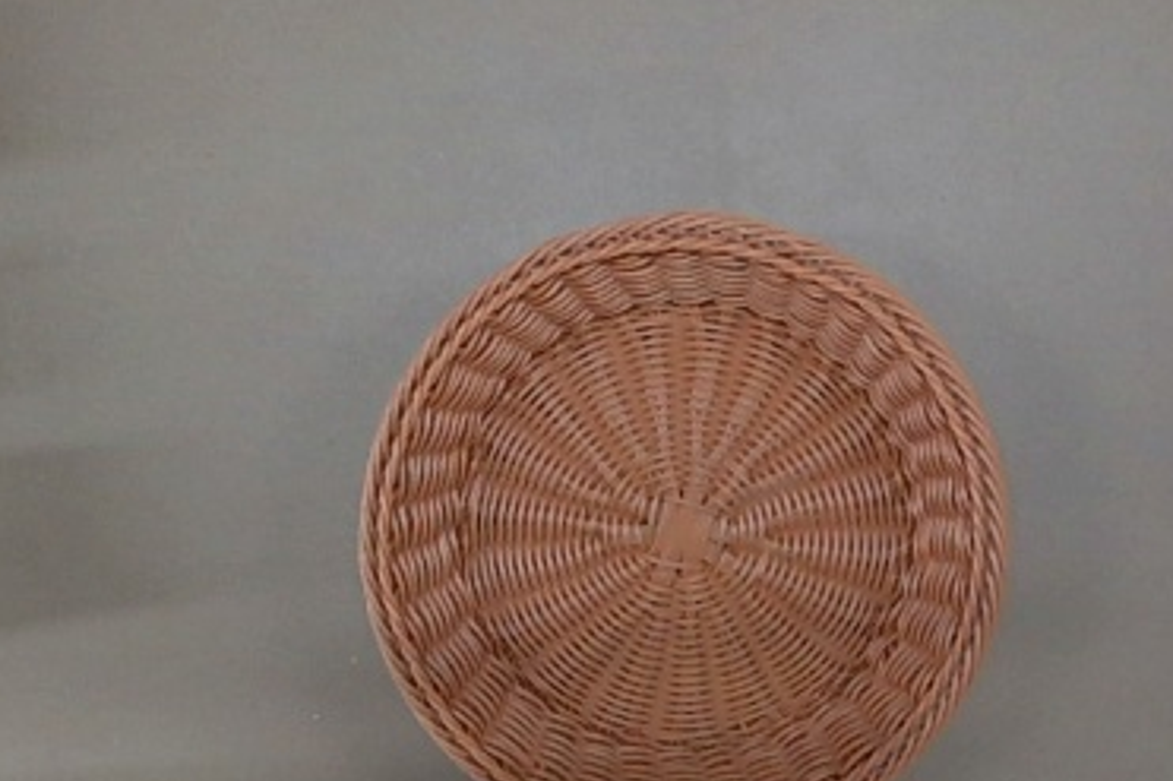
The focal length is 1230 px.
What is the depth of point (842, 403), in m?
0.59
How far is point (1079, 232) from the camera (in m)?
0.60
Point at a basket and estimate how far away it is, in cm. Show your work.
Position in the image: (684, 523)
Edge pixels: (362, 532), (1003, 532)
Size in pixels = 1003 - 362 = 641 px
Real size: about 29.1 cm
Distance from the camera = focal length * real size / size in pixels = 1230 * 29.1 / 641 = 55.8 cm
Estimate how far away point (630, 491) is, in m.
0.59
